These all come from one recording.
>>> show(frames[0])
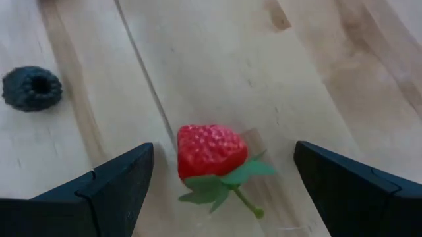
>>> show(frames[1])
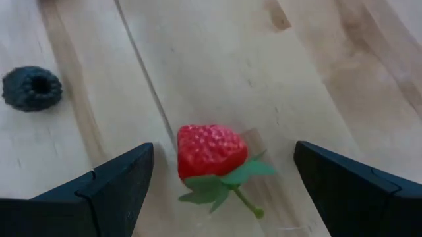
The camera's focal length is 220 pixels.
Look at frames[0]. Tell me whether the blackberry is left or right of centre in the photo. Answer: left
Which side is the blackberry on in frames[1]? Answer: left
